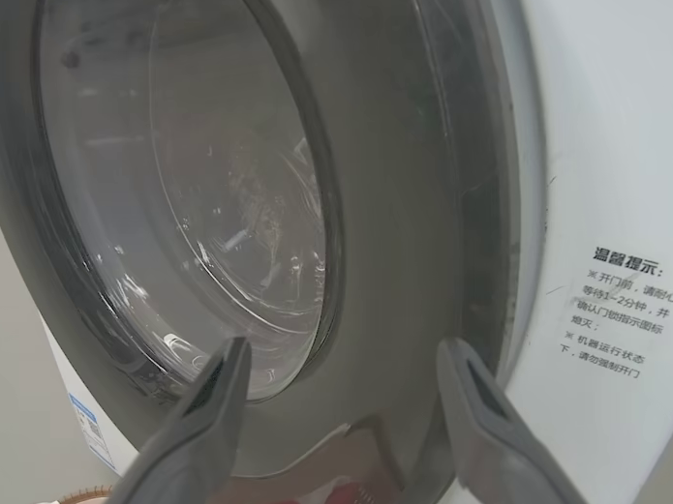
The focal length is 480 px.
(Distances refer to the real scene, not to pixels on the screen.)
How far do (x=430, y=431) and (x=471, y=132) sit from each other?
114 mm

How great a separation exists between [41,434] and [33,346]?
234 millimetres

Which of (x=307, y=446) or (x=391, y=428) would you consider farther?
(x=307, y=446)

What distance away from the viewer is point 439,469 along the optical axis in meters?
0.188

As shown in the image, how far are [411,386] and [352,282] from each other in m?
0.046

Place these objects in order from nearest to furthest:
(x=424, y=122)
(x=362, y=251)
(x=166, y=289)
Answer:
(x=424, y=122) < (x=362, y=251) < (x=166, y=289)

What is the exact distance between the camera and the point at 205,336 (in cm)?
36.9

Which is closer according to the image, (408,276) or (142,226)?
(408,276)

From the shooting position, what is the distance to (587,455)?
0.619ft

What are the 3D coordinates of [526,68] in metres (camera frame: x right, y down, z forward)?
(0.063, -0.061, 0.160)

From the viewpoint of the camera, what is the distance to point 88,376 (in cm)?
39.5

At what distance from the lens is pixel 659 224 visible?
151mm

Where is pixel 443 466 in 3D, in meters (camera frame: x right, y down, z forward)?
(0.043, 0.086, 0.186)

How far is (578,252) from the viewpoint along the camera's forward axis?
0.548 feet

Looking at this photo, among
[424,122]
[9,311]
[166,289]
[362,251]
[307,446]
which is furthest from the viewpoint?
[9,311]

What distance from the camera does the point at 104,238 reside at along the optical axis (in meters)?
0.387

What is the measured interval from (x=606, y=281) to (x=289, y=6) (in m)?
0.146

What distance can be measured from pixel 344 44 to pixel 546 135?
0.074m

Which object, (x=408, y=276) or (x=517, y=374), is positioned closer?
(x=408, y=276)

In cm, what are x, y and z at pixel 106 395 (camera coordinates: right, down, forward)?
(-19.3, 12.0, 38.6)

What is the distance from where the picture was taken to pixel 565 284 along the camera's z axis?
0.567ft

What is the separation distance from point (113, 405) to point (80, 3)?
29.7cm

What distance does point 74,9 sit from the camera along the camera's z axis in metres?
0.288
